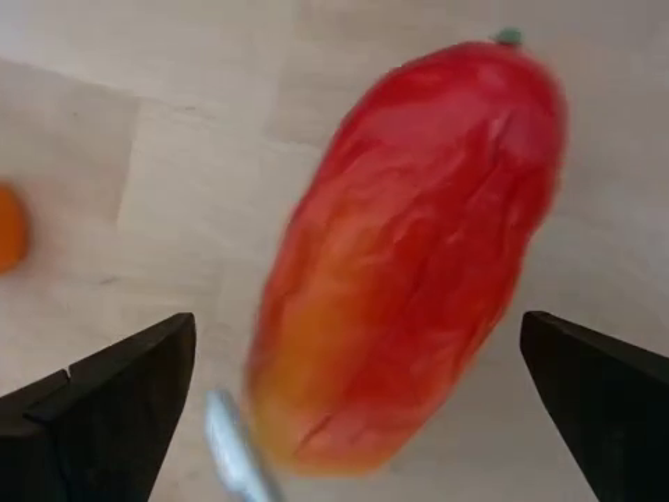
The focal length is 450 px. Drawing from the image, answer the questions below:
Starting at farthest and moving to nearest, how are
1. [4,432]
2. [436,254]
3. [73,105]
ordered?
1. [73,105]
2. [436,254]
3. [4,432]

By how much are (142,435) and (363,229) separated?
56mm

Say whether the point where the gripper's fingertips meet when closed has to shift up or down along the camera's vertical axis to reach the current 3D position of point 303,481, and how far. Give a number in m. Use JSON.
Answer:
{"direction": "down", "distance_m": 0.063}

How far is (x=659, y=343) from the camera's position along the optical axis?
0.126m

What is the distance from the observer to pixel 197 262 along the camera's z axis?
162 millimetres

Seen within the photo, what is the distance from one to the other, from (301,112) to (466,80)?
0.235 ft

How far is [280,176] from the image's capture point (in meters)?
0.151

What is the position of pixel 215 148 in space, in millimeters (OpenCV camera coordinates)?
(-42, -36, 156)

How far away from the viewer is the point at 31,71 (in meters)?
0.173

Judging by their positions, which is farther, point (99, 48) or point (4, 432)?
point (99, 48)

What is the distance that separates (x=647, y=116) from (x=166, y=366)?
13.5cm

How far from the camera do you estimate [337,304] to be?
3.67 inches

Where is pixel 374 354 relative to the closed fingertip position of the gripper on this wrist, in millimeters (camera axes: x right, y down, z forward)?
(3, 3, -16)

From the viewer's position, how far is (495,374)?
5.45 inches

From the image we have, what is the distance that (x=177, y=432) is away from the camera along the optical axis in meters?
0.171

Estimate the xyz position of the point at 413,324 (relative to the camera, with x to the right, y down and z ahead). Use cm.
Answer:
(1.6, 1.5, 9.2)

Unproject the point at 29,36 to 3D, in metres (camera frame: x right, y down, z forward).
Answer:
(-0.122, -0.085, 0.172)

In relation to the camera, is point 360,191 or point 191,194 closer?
point 360,191

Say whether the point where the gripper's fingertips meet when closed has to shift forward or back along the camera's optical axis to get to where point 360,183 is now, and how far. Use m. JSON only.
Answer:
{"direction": "back", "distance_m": 0.019}

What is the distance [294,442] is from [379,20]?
0.123 meters

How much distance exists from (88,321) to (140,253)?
3.9 cm

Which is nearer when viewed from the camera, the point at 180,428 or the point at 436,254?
the point at 436,254

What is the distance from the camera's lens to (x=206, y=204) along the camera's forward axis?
0.520 ft

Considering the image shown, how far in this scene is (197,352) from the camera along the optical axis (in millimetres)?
165

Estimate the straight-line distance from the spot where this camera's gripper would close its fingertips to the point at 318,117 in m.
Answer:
0.073

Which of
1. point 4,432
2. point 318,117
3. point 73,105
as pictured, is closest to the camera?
point 4,432

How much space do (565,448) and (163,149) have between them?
164 mm
